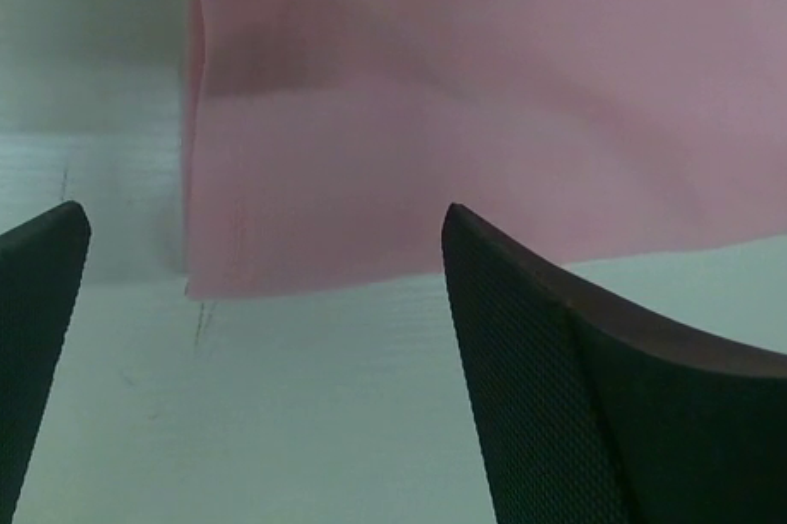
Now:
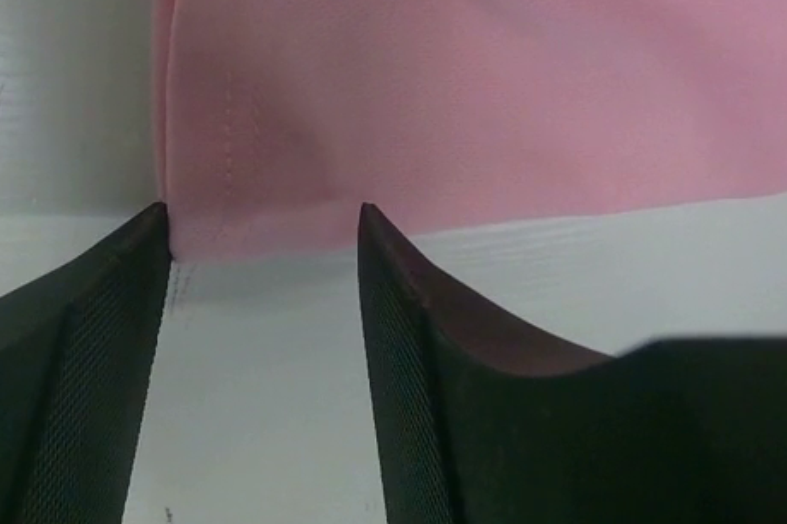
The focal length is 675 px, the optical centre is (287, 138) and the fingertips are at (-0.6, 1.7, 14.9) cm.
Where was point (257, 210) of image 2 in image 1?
[279, 248]
